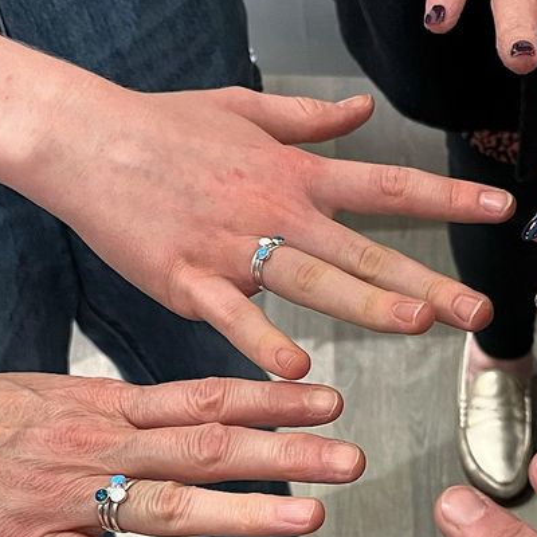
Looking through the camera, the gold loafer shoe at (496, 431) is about 88.0cm away.
